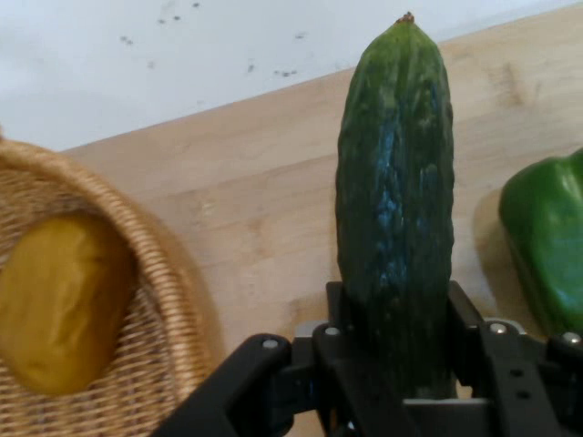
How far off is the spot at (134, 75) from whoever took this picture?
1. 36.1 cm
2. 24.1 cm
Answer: 1
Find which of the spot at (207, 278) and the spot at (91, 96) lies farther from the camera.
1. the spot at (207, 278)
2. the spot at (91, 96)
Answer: 2
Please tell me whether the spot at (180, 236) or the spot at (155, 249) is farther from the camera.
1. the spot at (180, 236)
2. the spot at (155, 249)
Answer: 1
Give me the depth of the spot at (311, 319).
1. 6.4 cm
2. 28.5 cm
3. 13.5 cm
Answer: 2
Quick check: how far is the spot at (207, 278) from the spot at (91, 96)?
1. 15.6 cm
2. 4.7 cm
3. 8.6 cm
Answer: 1
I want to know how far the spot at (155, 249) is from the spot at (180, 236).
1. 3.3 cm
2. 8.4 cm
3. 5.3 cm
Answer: 2
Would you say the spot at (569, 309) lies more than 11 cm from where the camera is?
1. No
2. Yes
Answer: 2
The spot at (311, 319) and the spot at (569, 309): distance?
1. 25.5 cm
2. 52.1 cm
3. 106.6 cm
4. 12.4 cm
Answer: 4
